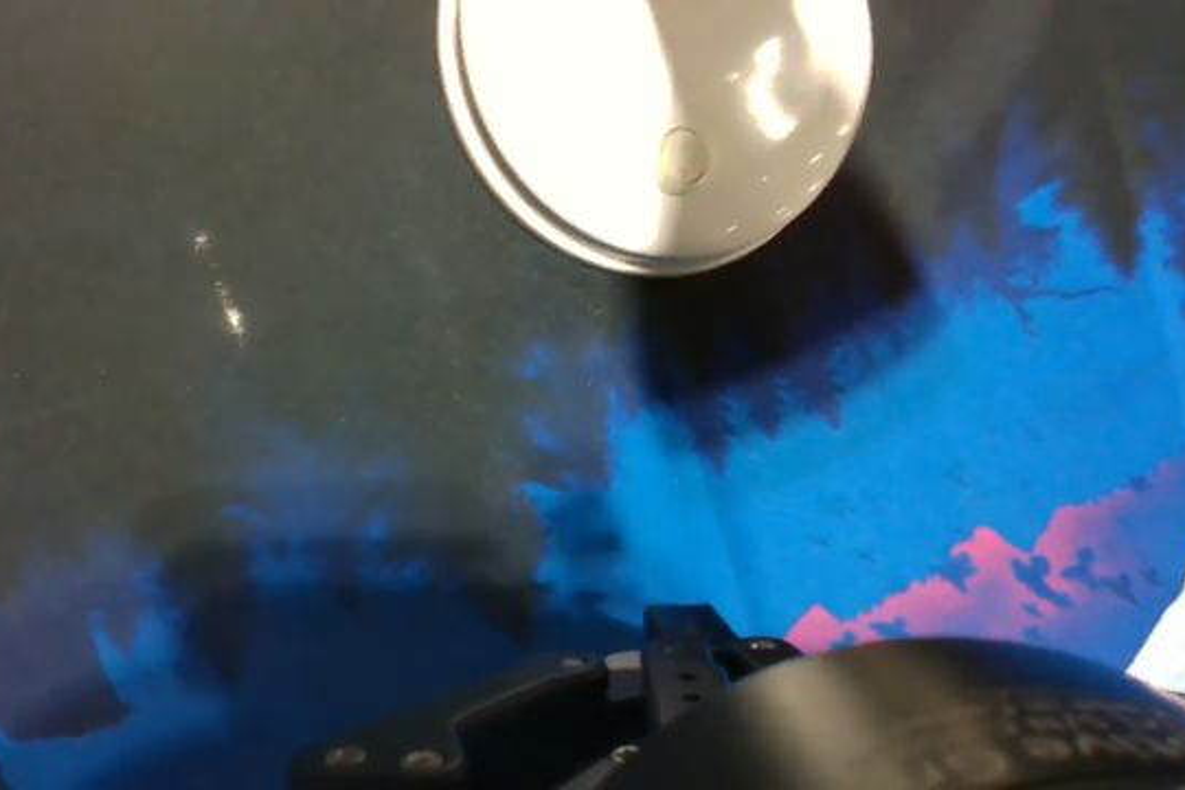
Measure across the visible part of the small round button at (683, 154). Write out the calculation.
Physical span ≈ 2.1 cm
Opposite edges: (679, 195), (686, 127)
Span in the image = √((686 - 679)² + (195 - 127)²) = 68 px
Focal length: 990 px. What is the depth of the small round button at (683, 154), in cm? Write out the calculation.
Depth = focal length × physical span / span in the image = 990 × 2.1 / 68 = 30.6 cm
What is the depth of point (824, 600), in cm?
35.1
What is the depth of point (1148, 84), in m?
0.397
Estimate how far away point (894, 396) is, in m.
0.360
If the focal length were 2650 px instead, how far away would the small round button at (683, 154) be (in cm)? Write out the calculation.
Depth = focal length × physical span / span in the image = 2650 × 2.1 / 68 = 81.8 cm
